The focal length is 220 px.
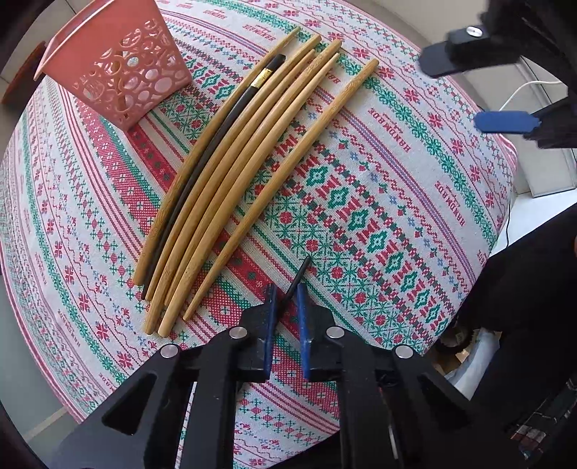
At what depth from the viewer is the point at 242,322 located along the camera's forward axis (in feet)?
0.284

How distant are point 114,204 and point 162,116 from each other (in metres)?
0.065

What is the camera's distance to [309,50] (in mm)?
117

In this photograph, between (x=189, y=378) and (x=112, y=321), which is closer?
(x=189, y=378)

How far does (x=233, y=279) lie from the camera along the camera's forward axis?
110 millimetres

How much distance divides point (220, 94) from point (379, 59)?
0.123m

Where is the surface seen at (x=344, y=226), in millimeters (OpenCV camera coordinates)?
(29, -5, 113)

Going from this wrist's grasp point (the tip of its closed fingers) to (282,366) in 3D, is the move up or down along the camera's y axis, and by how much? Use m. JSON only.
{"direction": "down", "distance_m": 0.039}

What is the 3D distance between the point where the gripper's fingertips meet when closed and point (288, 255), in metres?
0.032

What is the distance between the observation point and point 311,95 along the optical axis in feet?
0.377

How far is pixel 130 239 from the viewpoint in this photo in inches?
4.33

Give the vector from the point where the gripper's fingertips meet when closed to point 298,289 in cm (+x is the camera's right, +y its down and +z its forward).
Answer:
(0.5, -0.9, -2.3)

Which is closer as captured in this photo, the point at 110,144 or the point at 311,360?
the point at 311,360

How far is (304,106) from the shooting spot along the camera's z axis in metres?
0.115

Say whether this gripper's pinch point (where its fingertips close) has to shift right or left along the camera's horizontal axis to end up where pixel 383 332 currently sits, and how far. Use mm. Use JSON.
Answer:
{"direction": "right", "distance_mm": 55}

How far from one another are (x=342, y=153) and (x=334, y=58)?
0.077m

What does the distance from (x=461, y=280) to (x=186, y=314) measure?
0.172 meters

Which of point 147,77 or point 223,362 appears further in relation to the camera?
point 147,77

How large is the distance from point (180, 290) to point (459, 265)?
0.171 m

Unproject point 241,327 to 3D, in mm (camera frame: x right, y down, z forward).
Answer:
(-18, 35, 80)

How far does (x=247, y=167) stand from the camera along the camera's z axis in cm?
10.4

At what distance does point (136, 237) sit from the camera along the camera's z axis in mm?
111

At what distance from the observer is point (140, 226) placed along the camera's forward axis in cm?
11.1

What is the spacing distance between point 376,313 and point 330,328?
0.044m

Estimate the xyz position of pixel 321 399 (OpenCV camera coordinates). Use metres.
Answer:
(0.020, 0.101, 0.110)
